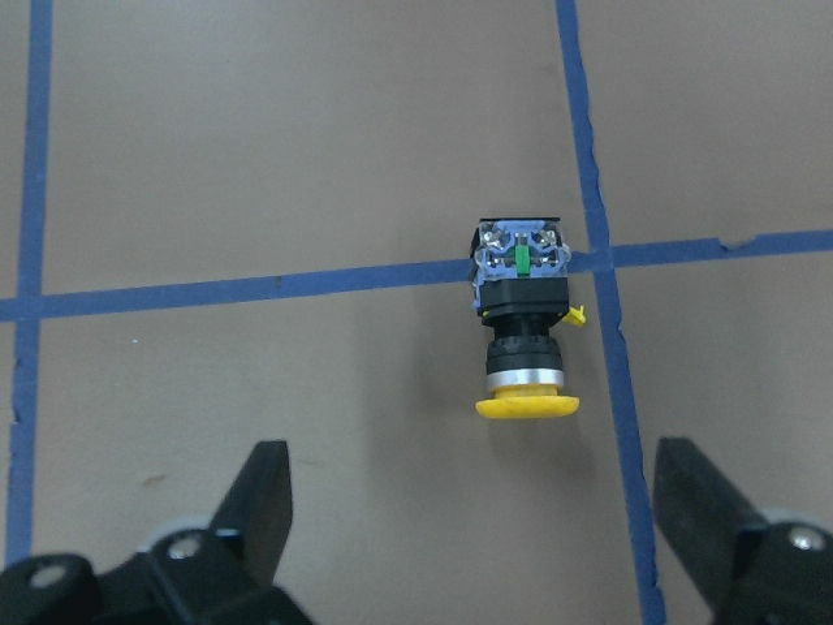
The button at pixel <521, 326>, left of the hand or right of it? Right.
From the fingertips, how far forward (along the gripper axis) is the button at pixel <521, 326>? 0.076 metres.
